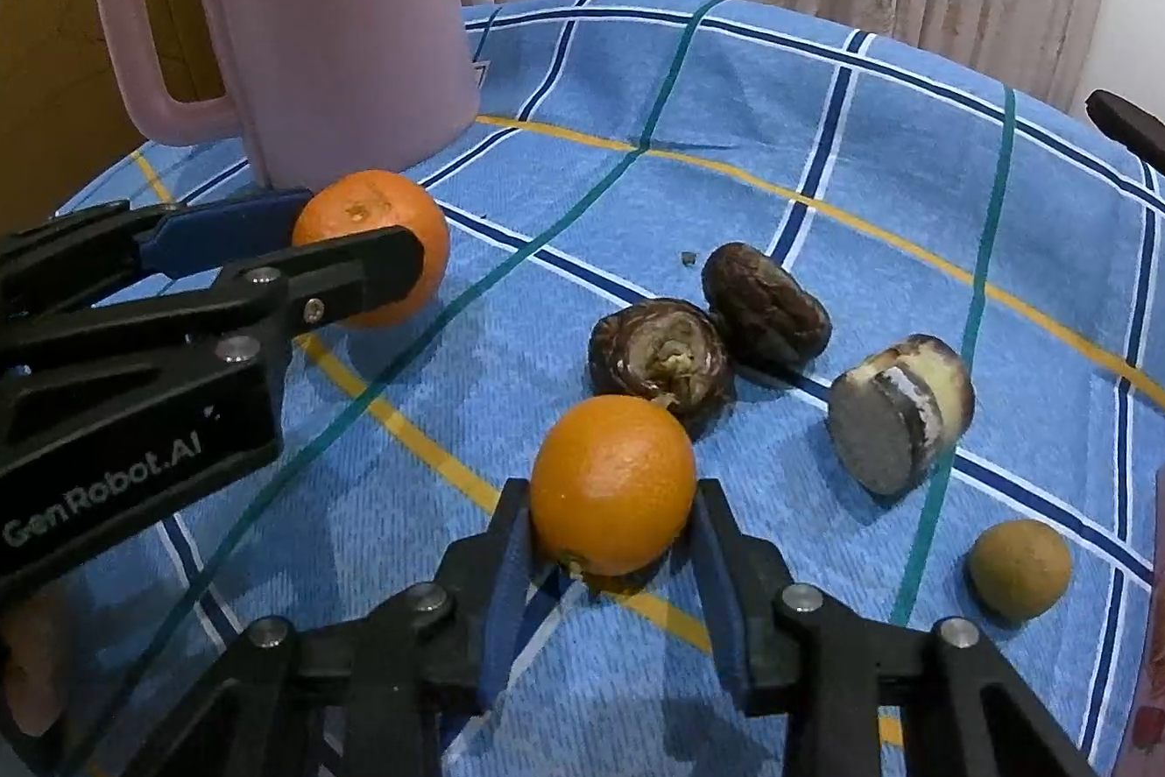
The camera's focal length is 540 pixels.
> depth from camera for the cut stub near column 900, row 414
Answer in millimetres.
109 mm
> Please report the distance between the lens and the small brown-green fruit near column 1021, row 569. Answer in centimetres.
9 cm
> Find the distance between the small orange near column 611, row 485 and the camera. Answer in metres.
0.10 m
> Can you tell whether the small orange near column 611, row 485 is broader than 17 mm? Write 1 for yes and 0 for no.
1
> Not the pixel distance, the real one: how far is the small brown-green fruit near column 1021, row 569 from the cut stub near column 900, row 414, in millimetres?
52 mm
